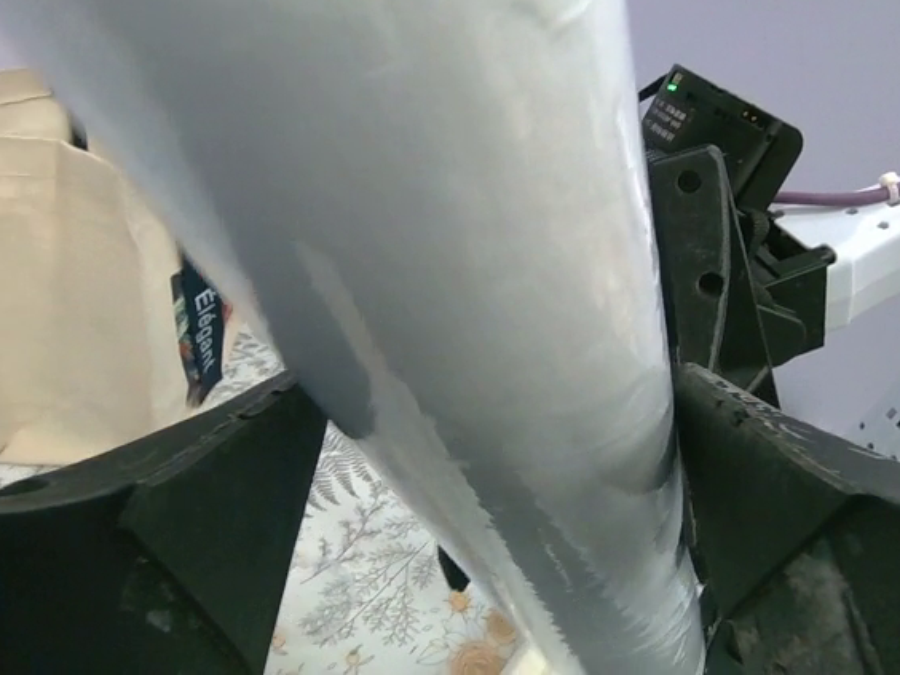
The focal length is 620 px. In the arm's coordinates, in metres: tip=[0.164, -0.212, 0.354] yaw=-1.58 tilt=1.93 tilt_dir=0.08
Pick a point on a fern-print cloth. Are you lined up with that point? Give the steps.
Fern-print cloth: at (369, 607)
Where the gripper would land, going straight down: below the picture
Gap right in the picture ≈ -0.015 m
Gap up in the picture ≈ 0.169 m
Picture right, in the arm's axes = (cos(yaw), sin(yaw)) = (cos(-1.58), sin(-1.58)) = (-0.009, -1.000)
Picture up, in the arm's axes = (-sin(yaw), cos(yaw)) = (1.000, -0.009)
Move = gap right × picture right + gap up × picture up = -0.015 × (-0.009, -1.000) + 0.169 × (1.000, -0.009) = (0.169, 0.013) m
Target = tip + move = (0.164, -0.212) + (0.169, 0.013) = (0.333, -0.199) m
Length of the move = √(0.169² + 0.013²) = 0.169 m
Lined up (within 0.02 m)? 0.169 ≥ 0.02, so no
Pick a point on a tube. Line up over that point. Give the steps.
Tube: at (372, 109)
Where the gripper would land, going straight down: below the picture
Gap right in the picture ≈ -0.031 m
Gap up in the picture ≈ -0.046 m (measured in the arm's xy plane; from this camera angle, the point appears above the landing spot)
Picture right, in the arm's axes = (cos(yaw), sin(yaw)) = (cos(-1.58), sin(-1.58)) = (-0.009, -1.000)
Picture up, in the arm's axes = (-sin(yaw), cos(yaw)) = (1.000, -0.009)
Move = gap right × picture right + gap up × picture up = -0.031 × (-0.009, -1.000) + (-0.046) × (1.000, -0.009) = (-0.046, 0.031) m
Target = tip + move = (0.164, -0.212) + (-0.046, 0.031) = (0.118, -0.181) m
Length of the move = √((-0.046)² + 0.031²) = 0.055 m
Lined up before the move (within 0.02 m)? 0.055 ≥ 0.02, so no
